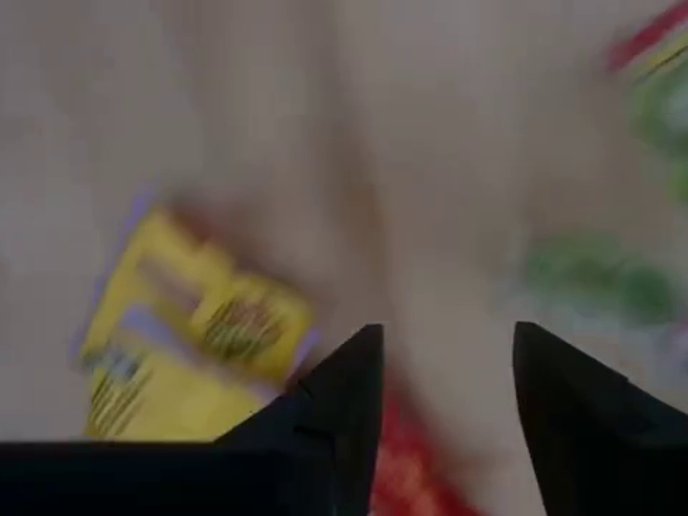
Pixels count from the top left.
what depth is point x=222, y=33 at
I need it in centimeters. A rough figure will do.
~14 cm

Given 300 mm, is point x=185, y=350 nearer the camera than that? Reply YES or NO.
YES

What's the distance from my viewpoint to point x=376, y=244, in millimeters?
~143 mm

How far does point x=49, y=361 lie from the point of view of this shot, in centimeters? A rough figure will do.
~19 cm

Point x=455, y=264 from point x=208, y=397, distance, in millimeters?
~85 mm

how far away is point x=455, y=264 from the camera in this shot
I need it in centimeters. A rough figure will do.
~14 cm

